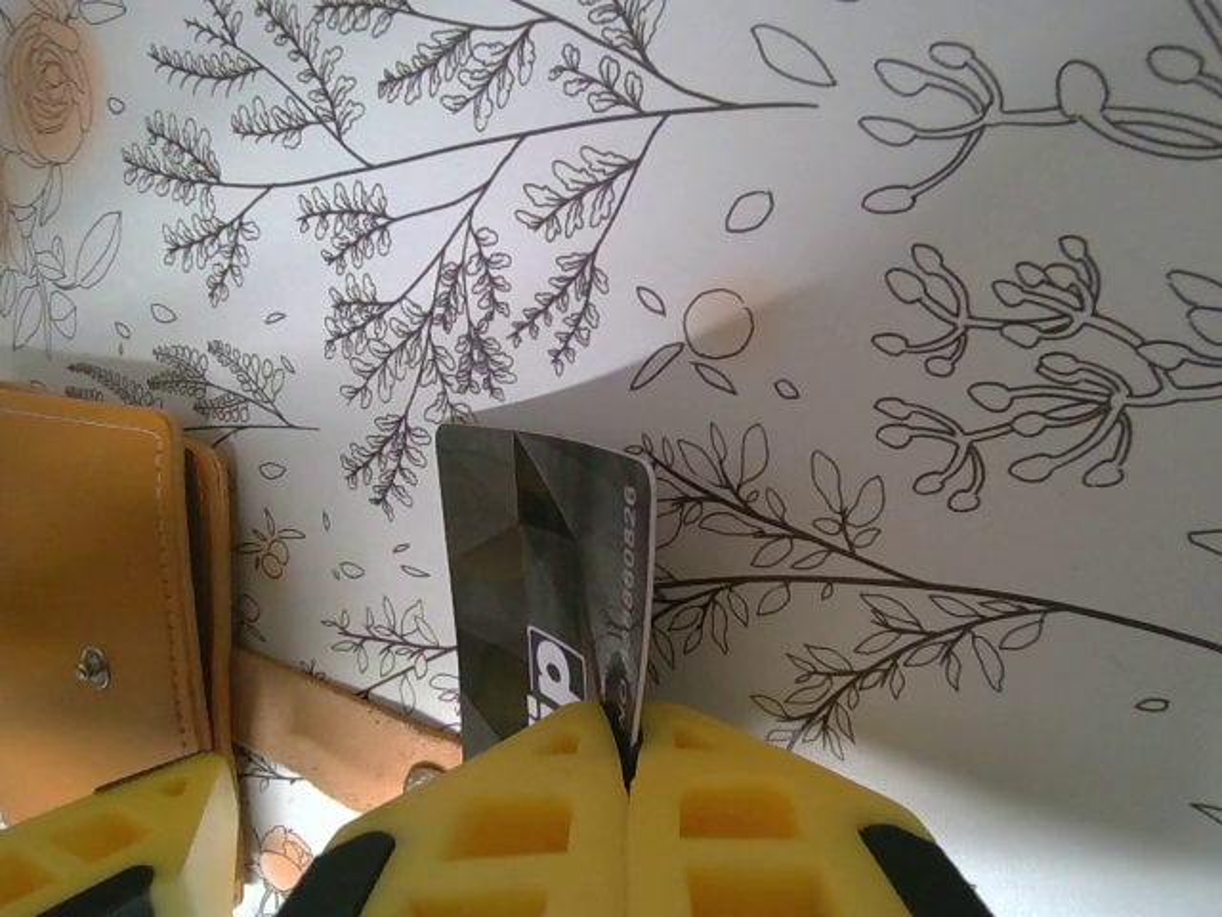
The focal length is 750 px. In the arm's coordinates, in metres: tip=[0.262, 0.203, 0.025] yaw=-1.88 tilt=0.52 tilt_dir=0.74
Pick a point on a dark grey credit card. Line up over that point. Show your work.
Dark grey credit card: pixel (548, 514)
Spot straight below the gripper: (673, 687)
Offset right in the picture ≈ -0.012 m
Offset up in the picture ≈ 0.028 m
Picture right, in the arm's axes = (cos(yaw), sin(yaw)) = (cos(-1.88), sin(-1.88)) = (-0.304, -0.953)
Picture up, in the arm's axes = (-sin(yaw), cos(yaw)) = (0.953, -0.304)
Move = offset right · picture right + offset up · picture up = -0.012 · (-0.304, -0.953) + 0.028 · (0.953, -0.304) = (0.030, 0.003) m
Goal = tip + move = (0.262, 0.203) + (0.030, 0.003) = (0.292, 0.206) m
Distance to move = √(0.030² + 0.003²) = 0.030 m
Lined up before the move (within 0.02 m)? 0.030 ≥ 0.02, so no
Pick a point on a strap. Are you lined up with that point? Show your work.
Strap: pixel (350, 746)
Spot straight below the gripper: (673, 687)
Offset right in the picture ≈ -0.064 m
Offset up in the picture ≈ -0.025 m
Picture right, in the arm's axes = (cos(yaw), sin(yaw)) = (cos(-1.88), sin(-1.88)) = (-0.304, -0.953)
Picture up, in the arm's axes = (-sin(yaw), cos(yaw)) = (0.953, -0.304)
Move = offset right · picture right + offset up · picture up = -0.064 · (-0.304, -0.953) + (-0.025) · (0.953, -0.304) = (-0.004, 0.069) m
Goal = tip + move = (0.262, 0.203) + (-0.004, 0.069) = (0.258, 0.272) m
Distance to move = √((-0.004)² + 0.069²) = 0.069 m
Lined up (within 0.02 m)? 0.069 ≥ 0.02, so no
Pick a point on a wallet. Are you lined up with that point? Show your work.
Wallet: pixel (125, 677)
Spot straight below the gripper: (673, 687)
Offset right in the picture ≈ -0.108 m
Offset up in the picture ≈ -0.014 m
Picture right, in the arm's axes = (cos(yaw), sin(yaw)) = (cos(-1.88), sin(-1.88)) = (-0.304, -0.953)
Picture up, in the arm's axes = (-sin(yaw), cos(yaw)) = (0.953, -0.304)
Move = offset right · picture right + offset up · picture up = -0.108 · (-0.304, -0.953) + (-0.014) · (0.953, -0.304) = (0.019, 0.107) m
Goal = tip + move = (0.262, 0.203) + (0.019, 0.107) = (0.281, 0.310) m
Distance to move = √(0.019² + 0.107²) = 0.109 m
Lined up (within 0.02 m)? 0.109 ≥ 0.02, so no
